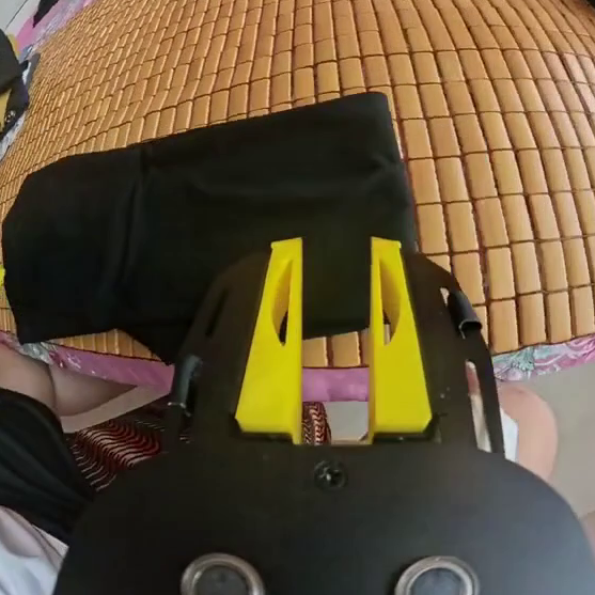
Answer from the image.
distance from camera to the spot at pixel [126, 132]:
30 centimeters.
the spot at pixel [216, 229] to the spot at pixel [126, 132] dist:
21 centimeters.
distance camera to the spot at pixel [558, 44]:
15 centimeters.
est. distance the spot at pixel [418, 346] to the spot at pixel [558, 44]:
35 centimeters.
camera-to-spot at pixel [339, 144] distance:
21 centimeters.
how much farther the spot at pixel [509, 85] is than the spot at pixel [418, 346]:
9 centimeters.
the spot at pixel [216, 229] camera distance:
24 centimeters.
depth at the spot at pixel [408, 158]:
20 centimeters.
